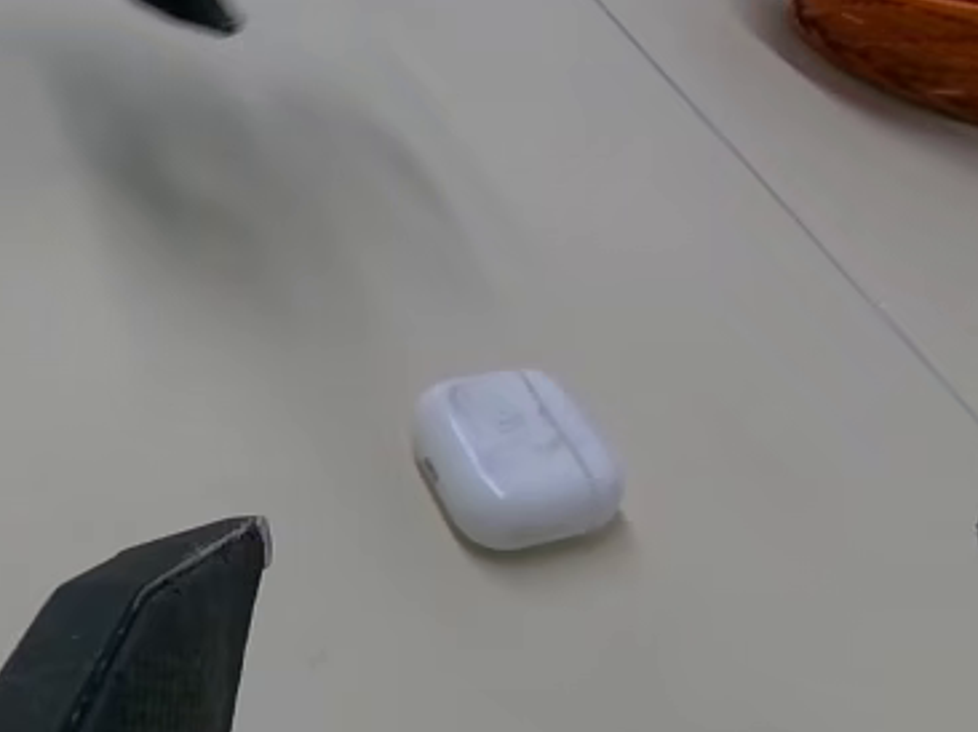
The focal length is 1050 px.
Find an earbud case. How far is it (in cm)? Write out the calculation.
Location: (522, 460)
Opposite edges: (426, 482), (602, 435)
Apparent span = sqrt((602 - 426)^2 + (482 - 435)^2) = 182 px
Physical span: about 4.4 cm
Depth = focal length * physical span / apparent span = 1050 * 4.4 / 182 = 25.4 cm
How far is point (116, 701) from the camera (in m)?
0.068
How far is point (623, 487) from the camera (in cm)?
25.3
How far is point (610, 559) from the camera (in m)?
0.249
